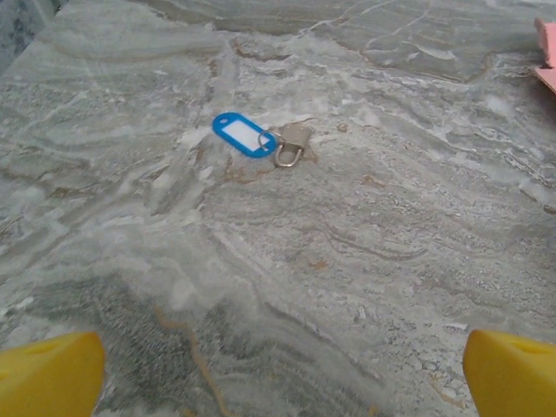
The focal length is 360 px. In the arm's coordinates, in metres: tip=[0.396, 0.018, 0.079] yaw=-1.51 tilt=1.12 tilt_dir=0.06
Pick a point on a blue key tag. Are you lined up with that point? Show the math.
Blue key tag: pixel (232, 127)
Spot straight below the gripper: (282, 403)
Error right in the image ≈ -0.032 m
Error up in the image ≈ 0.160 m
Image right, in the arm's axes = (cos(yaw), sin(yaw)) = (cos(-1.51), sin(-1.51)) = (0.061, -0.998)
Image up, in the arm's axes = (-sin(yaw), cos(yaw)) = (0.998, 0.061)
Move = error right × image right + error up × image up = -0.032 × (0.061, -0.998) + 0.160 × (0.998, 0.061) = (0.158, 0.042) m
Goal = tip + move = (0.396, 0.018) + (0.158, 0.042) = (0.554, 0.060) m
Length of the move = √(0.158² + 0.042²) = 0.163 m
Lined up (within 0.02 m)? 0.163 ≥ 0.02, so no
